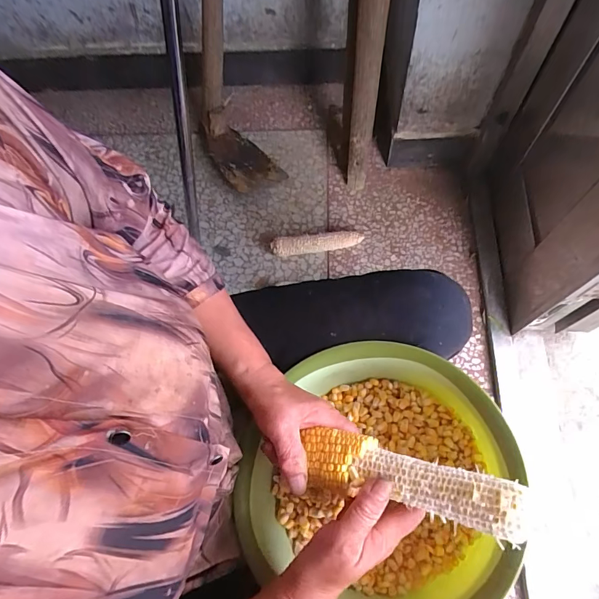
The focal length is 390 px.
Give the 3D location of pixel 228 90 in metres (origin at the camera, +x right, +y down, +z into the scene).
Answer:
(-0.197, -0.592, 1.186)

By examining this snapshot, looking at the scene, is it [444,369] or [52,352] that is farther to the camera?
[444,369]

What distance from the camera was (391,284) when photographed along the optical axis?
421mm

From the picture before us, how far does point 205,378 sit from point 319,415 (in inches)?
4.66

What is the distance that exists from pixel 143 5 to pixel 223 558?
3.830ft

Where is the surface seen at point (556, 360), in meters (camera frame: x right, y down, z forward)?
(0.564, 0.135, 0.811)

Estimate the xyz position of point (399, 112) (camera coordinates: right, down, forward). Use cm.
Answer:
(23.8, -43.4, 94.4)

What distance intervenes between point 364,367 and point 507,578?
0.729 feet

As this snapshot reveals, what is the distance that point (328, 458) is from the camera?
32.6 centimetres

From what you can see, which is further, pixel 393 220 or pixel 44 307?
pixel 393 220

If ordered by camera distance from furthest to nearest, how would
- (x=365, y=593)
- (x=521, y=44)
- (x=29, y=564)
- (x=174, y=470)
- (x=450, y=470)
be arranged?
(x=521, y=44) > (x=365, y=593) > (x=450, y=470) > (x=174, y=470) > (x=29, y=564)

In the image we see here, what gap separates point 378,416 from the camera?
43.4 centimetres

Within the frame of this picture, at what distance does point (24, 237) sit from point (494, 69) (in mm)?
922

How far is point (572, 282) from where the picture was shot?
0.613 meters

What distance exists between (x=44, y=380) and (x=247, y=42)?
3.696 ft

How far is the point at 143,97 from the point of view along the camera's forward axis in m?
1.170

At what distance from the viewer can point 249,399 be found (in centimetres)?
36.6

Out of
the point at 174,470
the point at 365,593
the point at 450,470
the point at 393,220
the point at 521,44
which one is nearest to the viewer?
the point at 174,470

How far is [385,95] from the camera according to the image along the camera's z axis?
38.02 inches

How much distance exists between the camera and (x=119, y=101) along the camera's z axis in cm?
116.8

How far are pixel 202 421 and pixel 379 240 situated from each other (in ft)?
2.456

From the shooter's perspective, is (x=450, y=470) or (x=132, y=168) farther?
(x=132, y=168)

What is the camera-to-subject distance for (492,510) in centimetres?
26.3
